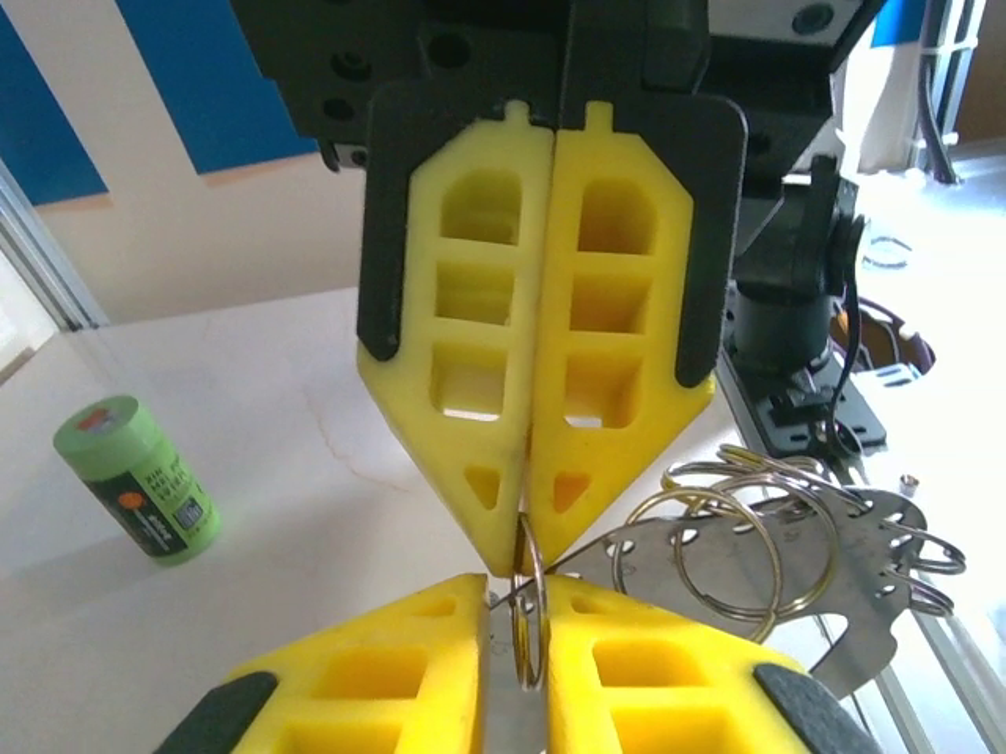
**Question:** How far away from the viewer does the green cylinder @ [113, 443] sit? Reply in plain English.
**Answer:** Looking through the camera, the green cylinder @ [113, 443] is about 13.6 in away.

